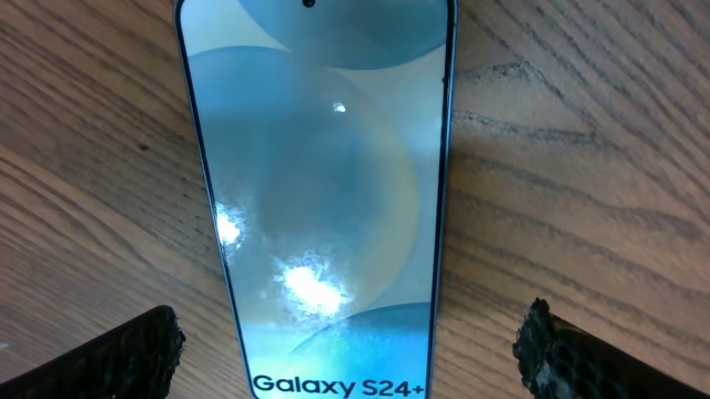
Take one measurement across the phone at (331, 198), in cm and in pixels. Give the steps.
Actual size ≈ 7.6 cm
Edges: (209, 198), (444, 198)
Size in pixels = 444 - 209 = 235 px
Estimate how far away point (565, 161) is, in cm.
11.4
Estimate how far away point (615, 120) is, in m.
0.108
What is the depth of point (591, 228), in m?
0.122
